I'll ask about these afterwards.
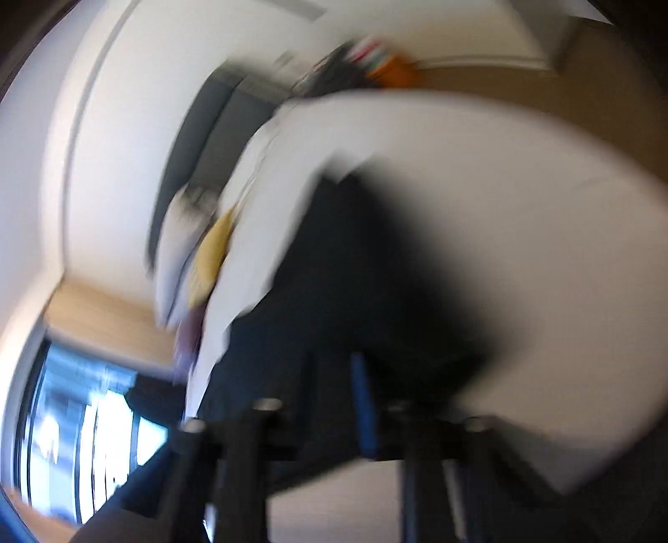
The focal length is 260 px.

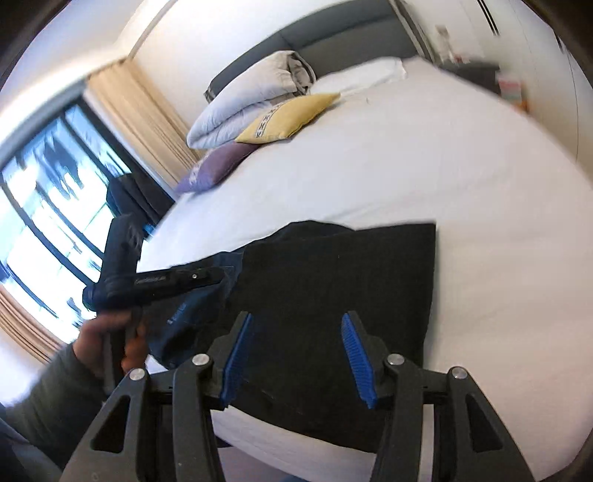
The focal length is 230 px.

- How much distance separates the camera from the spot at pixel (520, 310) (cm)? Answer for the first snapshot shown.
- 9 cm
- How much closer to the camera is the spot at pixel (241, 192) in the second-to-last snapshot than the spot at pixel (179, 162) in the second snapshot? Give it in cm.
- 58 cm
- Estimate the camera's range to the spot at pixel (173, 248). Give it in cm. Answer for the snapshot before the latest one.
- 133 cm
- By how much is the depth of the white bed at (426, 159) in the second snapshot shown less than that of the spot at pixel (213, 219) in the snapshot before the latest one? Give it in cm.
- 114 cm
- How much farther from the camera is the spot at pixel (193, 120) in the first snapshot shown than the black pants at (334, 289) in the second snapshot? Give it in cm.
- 106 cm
